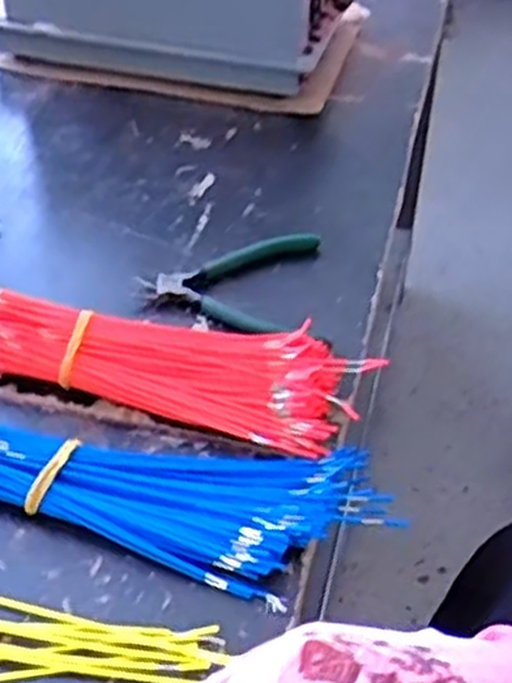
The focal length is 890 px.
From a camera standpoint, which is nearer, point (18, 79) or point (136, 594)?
point (136, 594)

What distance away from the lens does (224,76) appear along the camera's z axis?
0.881 m

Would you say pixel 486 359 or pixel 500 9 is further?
pixel 500 9

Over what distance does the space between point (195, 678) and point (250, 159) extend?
514 mm

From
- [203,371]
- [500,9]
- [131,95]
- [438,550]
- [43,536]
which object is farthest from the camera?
[500,9]

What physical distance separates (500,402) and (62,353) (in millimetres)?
944

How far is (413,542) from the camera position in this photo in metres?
1.164

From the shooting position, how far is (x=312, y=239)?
702 millimetres

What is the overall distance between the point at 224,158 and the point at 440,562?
61.8 cm

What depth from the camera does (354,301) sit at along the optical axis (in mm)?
657

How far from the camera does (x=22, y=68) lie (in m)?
0.951

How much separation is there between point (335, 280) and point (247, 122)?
266 millimetres

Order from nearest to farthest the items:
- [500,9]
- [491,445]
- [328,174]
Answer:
[328,174]
[491,445]
[500,9]

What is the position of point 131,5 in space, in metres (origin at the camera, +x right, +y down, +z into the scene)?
(-0.115, -0.312, 0.871)

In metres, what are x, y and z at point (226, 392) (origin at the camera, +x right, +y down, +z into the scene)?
(-0.018, 0.032, 0.550)

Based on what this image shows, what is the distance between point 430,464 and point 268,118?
0.594 meters

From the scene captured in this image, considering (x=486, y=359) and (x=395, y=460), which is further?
(x=486, y=359)

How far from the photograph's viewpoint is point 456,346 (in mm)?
1441

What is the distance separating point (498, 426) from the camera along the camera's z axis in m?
1.331

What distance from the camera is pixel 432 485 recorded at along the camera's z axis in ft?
4.055

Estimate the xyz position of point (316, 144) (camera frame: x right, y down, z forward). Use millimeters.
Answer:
(59, -188, 868)

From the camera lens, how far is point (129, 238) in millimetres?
728

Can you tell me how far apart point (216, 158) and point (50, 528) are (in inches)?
16.55
